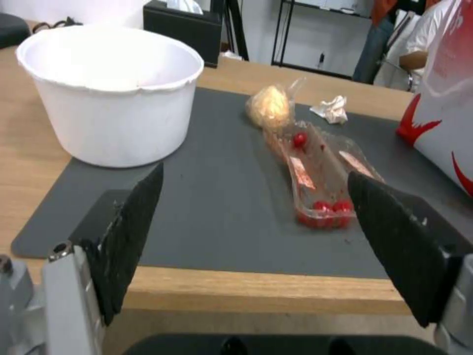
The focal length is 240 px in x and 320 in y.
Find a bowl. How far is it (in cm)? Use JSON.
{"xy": [114, 114], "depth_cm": 27.0}
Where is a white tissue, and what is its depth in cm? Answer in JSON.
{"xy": [332, 111], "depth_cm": 53.7}
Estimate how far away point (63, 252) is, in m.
0.07
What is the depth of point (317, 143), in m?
0.41
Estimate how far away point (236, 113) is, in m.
0.49
